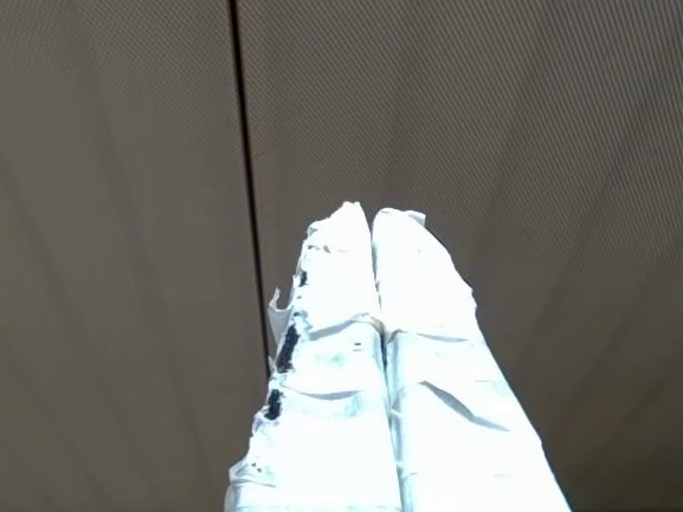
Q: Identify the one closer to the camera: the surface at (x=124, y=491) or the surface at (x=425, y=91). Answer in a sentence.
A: Checking the surface at (x=124, y=491) against the surface at (x=425, y=91), the one with less depth is the surface at (x=425, y=91).
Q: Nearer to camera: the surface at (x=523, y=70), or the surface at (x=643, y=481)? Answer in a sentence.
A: Comparing how far the surface at (x=523, y=70) and the surface at (x=643, y=481) are from the camera, the nearer is the surface at (x=523, y=70).
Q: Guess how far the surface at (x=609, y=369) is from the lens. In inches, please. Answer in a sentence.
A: The range from the camera to the surface at (x=609, y=369) is 18.0 inches.
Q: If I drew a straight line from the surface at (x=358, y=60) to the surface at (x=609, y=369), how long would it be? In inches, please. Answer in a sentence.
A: The surface at (x=609, y=369) lies at a distance from the surface at (x=358, y=60) of about 11.1 inches.
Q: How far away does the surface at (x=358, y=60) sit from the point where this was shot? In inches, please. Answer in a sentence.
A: Looking through the camera, the surface at (x=358, y=60) is about 10.2 inches away.
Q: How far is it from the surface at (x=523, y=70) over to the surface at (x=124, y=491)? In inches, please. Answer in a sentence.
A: The distance separating the surface at (x=523, y=70) and the surface at (x=124, y=491) is roughly 18.9 inches.
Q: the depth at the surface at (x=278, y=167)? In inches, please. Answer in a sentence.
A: Judging by eye, the surface at (x=278, y=167) is 11.8 inches from the camera.
